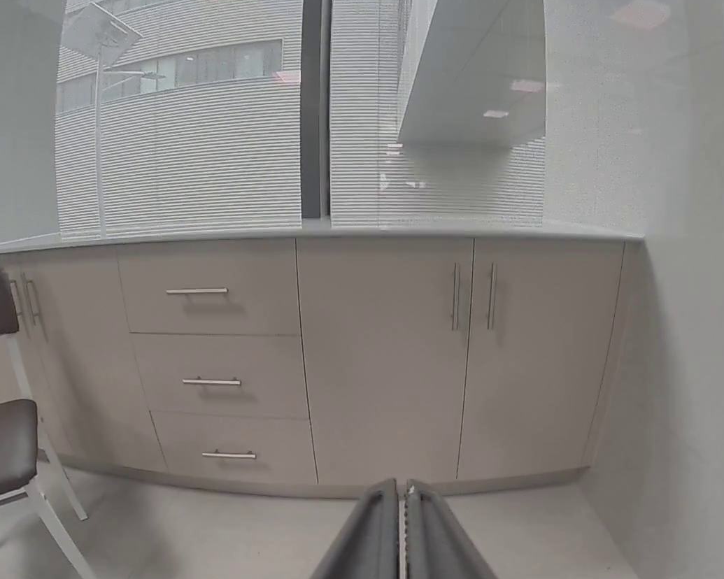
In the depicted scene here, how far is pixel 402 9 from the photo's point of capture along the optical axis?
3.339 feet

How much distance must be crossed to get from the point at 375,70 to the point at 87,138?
1150 millimetres

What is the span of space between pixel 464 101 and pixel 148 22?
1.17 meters

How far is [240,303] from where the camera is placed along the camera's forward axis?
0.79m

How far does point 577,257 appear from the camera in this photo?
2.383ft

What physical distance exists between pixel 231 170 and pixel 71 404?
901 millimetres

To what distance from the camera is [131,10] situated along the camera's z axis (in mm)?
1028

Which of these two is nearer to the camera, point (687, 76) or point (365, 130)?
point (687, 76)

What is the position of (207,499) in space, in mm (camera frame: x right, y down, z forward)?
(-487, 639, 984)

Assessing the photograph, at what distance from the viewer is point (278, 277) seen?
77.4cm

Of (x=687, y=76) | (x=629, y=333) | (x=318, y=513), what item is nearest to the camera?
(x=687, y=76)

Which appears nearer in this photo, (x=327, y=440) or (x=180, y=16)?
(x=327, y=440)

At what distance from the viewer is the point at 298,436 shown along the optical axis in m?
0.88

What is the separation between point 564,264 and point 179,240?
0.85 metres

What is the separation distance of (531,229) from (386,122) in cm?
63.8

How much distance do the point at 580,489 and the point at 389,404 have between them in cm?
71.2

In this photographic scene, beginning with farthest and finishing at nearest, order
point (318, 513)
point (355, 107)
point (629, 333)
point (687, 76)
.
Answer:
point (355, 107) → point (318, 513) → point (629, 333) → point (687, 76)

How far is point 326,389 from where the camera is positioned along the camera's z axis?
841 millimetres

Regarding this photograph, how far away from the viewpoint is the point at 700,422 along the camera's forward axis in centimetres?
50.2

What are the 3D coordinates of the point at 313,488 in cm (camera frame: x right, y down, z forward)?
(-15.2, 58.3, 98.7)

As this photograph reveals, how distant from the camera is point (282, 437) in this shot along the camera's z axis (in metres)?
0.88

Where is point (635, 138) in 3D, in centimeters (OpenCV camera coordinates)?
(64.1, -36.4, 68.2)

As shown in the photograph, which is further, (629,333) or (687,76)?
(629,333)
